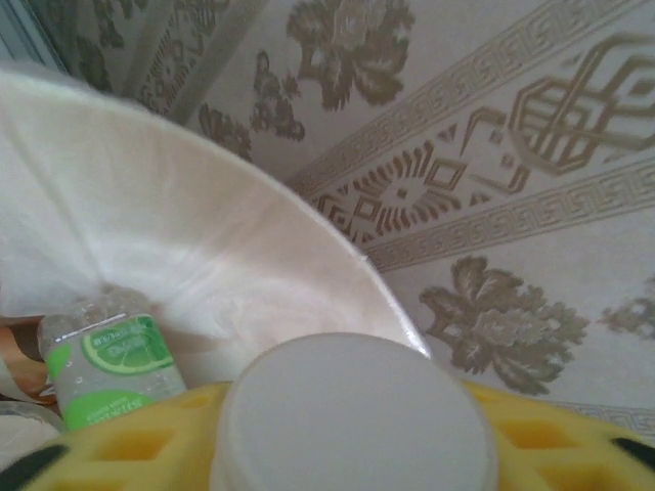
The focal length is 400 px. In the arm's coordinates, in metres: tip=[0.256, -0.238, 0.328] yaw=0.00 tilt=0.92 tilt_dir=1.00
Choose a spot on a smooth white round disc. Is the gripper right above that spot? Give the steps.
Smooth white round disc: at (353, 400)
Going straight down, the gripper lands at: (335, 397)
Error right in the image ≈ -0.014 m (as if seen from straight overhead; perspective puts the point's pixel right of the landing spot)
Error up in the image ≈ 0.001 m
Image right, in the arm's axes = (cos(yaw), sin(yaw)) = (cos(0.00), sin(0.00)) = (1.000, 0.000)
Image up, in the arm's axes = (-sin(yaw), cos(yaw)) = (0.000, 1.000)
Move = error right × image right + error up × image up = -0.014 × (1.000, 0.000) + 0.001 × (0.000, 1.000) = (-0.014, 0.001) m
Goal = tip + move = (0.256, -0.238) + (-0.014, 0.001) = (0.242, -0.237) m
Distance to move = √((-0.014)² + 0.001²) = 0.014 m
Lined up (within 0.02 m)? 0.014 < 0.02, so yes
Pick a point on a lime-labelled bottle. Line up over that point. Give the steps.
Lime-labelled bottle: at (107, 369)
Going straight down, the gripper lands at: (335, 397)
Error right in the image ≈ -0.030 m
Error up in the image ≈ 0.006 m
Image right, in the arm's axes = (cos(yaw), sin(yaw)) = (cos(0.00), sin(0.00)) = (1.000, 0.000)
Image up, in the arm's axes = (-sin(yaw), cos(yaw)) = (0.000, 1.000)
Move = error right × image right + error up × image up = -0.030 × (1.000, 0.000) + 0.006 × (0.000, 1.000) = (-0.030, 0.006) m
Goal = tip + move = (0.256, -0.238) + (-0.030, 0.006) = (0.226, -0.232) m
Distance to move = √((-0.030)² + 0.006²) = 0.031 m
Lined up already (within 0.02 m)? 0.031 ≥ 0.02, so no
